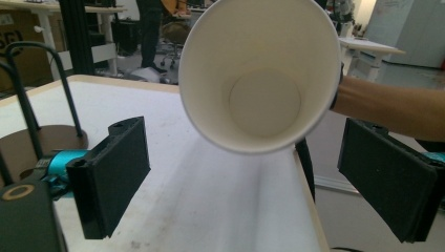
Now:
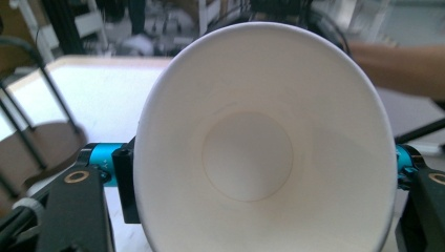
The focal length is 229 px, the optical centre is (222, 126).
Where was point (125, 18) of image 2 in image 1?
[137, 52]
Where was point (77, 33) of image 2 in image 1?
[91, 59]
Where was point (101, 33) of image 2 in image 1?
[112, 62]
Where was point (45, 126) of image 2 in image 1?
[50, 128]
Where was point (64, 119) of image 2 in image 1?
[71, 123]
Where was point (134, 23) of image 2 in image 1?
[145, 57]
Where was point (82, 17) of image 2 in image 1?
[97, 47]
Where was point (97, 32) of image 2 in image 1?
[108, 61]
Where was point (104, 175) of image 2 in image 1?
on the gripper
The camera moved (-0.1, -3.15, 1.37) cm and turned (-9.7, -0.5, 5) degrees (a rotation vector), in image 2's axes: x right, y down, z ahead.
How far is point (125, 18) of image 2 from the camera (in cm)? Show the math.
Match in image 1: (137, 52)
Lens distortion: small
Without the rotation = (137, 52) rotated by (9.7, 0.5, -5) degrees = (125, 15)
Shift in y = 15 - 18 = -3 px, too small to triangulate
Estimated depth ~ 322.9 cm
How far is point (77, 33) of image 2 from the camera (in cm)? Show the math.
Match in image 1: (91, 59)
Lens distortion: small
Without the rotation = (91, 59) rotated by (9.7, 0.5, -5) degrees = (78, 28)
Shift in y = 28 - 33 = -5 px, too small to triangulate
Estimated depth ~ 117.9 cm
